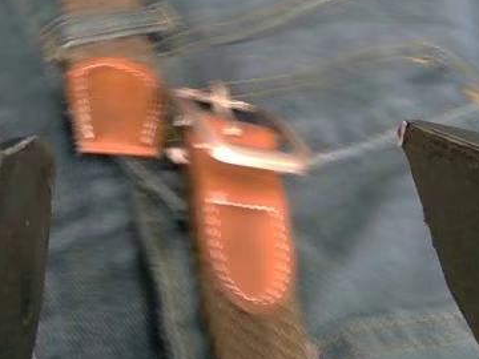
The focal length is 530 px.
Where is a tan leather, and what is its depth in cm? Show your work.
Location: (113, 91)
Opposite edges: (71, 107), (162, 107)
Size in the image = 162 − 71 = 91 px
True size ≈ 3.0 cm
Depth = focal length × true size / size in the image = 530 × 3.0 / 91 = 17.5 cm
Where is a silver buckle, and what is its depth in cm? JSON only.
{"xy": [288, 161], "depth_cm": 16.8}
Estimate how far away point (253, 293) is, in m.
0.143
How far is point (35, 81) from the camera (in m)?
0.177
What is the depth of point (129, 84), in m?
0.175
